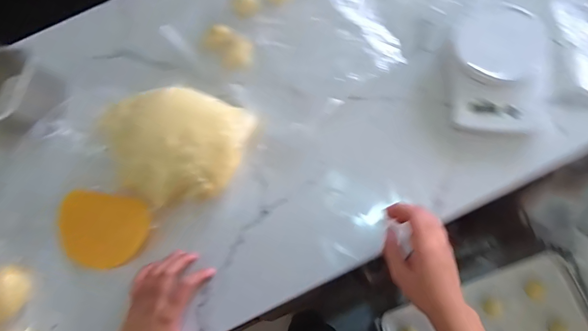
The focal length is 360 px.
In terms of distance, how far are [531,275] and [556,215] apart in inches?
5.69

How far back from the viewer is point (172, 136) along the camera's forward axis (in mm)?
511

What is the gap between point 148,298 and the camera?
1.564ft

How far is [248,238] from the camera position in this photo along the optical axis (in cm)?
51.3

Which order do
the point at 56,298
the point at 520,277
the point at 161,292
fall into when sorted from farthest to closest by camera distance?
the point at 520,277 → the point at 56,298 → the point at 161,292

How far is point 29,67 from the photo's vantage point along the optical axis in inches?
21.60

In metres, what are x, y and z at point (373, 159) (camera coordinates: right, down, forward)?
(0.114, -0.009, 0.508)

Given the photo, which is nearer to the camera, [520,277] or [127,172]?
[127,172]

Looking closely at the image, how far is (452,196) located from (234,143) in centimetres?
30.5

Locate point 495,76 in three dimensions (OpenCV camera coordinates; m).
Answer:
(0.275, -0.121, 0.465)

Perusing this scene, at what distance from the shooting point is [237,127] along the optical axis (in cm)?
51.3

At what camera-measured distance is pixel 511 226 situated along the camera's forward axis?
0.958 metres

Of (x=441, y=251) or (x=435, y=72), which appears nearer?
(x=441, y=251)

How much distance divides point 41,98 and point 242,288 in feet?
1.377

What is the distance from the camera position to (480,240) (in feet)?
3.325

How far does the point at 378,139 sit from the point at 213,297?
1.012 feet

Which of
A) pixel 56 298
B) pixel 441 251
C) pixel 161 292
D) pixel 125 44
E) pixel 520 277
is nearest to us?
pixel 441 251

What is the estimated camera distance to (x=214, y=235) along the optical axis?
1.687 ft

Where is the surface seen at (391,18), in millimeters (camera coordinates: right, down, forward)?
(153, -230, 548)

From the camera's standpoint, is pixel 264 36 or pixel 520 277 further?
pixel 520 277

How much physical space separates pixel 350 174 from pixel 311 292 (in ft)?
0.541

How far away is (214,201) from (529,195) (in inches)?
30.28

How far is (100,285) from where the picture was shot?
1.745 feet
